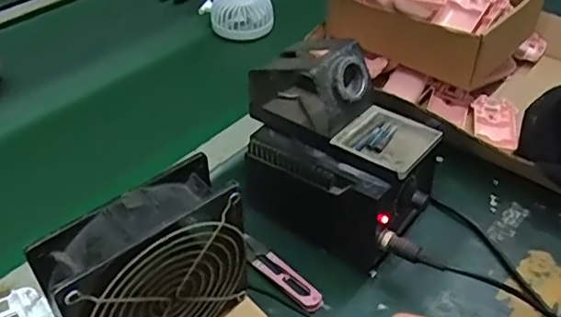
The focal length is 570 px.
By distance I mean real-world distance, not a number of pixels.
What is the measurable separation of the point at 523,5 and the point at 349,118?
0.38m

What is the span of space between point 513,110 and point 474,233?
0.667ft

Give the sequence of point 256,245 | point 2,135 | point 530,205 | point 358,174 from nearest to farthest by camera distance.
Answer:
point 358,174 < point 256,245 < point 530,205 < point 2,135

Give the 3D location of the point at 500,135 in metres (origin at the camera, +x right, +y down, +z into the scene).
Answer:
(0.253, -0.026, 0.651)

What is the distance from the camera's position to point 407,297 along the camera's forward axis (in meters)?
0.50

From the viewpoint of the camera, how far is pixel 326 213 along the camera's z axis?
0.50 metres

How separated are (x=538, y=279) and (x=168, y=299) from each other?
1.101ft

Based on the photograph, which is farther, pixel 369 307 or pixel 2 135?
pixel 2 135

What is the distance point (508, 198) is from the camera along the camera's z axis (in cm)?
57.9

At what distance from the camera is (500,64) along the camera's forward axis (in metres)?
0.75

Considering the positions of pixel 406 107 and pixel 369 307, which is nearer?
pixel 369 307

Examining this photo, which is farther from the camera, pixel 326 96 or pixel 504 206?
pixel 504 206

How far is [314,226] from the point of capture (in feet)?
1.70

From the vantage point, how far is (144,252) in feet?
1.04

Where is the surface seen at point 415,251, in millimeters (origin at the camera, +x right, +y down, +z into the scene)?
(113, 77, 475)

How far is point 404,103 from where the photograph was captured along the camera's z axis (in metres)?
0.63

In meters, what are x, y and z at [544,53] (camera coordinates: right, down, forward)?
(0.377, -0.149, 0.809)

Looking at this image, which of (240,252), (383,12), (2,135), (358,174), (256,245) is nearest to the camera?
(240,252)

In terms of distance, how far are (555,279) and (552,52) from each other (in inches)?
16.28

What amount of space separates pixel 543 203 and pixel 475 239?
3.94 inches

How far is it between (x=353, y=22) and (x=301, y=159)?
0.29 metres

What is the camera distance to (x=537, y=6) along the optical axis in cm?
72.1

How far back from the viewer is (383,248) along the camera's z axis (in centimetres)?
49.2
